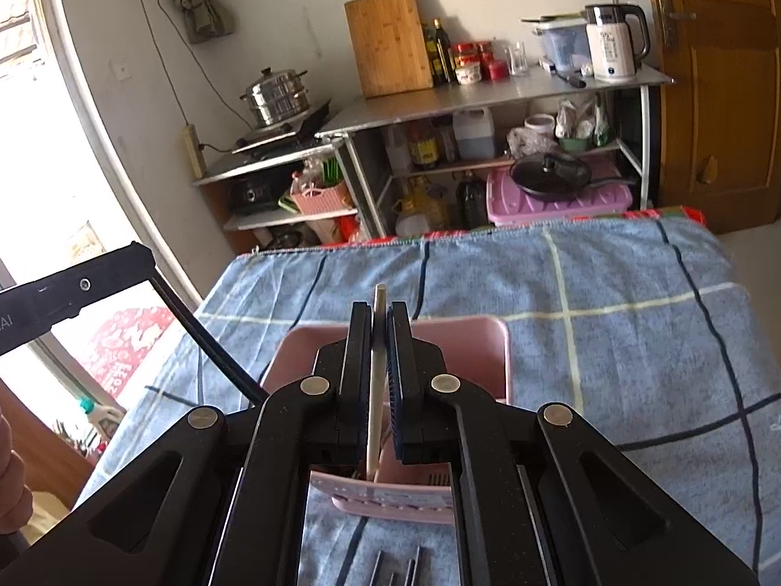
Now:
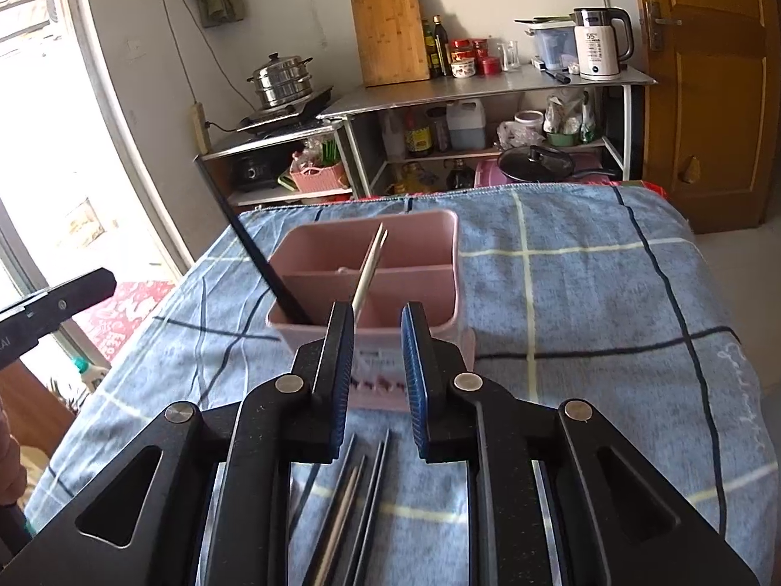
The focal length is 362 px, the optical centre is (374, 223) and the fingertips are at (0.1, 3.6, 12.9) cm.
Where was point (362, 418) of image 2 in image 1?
[387, 531]
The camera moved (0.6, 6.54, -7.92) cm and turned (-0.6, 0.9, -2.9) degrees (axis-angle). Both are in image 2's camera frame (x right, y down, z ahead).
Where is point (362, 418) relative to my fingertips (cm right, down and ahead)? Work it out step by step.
Same point in image 1: (387, 531)
Lens distortion: too large to triangulate
Estimated depth ≈ 28.4 cm
Right of the camera ≈ -1.1 cm
Down from the camera ≈ 17.1 cm
From the fingertips = (right, down, depth) - fingertips = (-1.1, 17.1, 28.4) - (0.1, 3.6, 12.9) = (-1.2, 13.5, 15.5) cm
If I closed now, would that point be between the fingertips? no
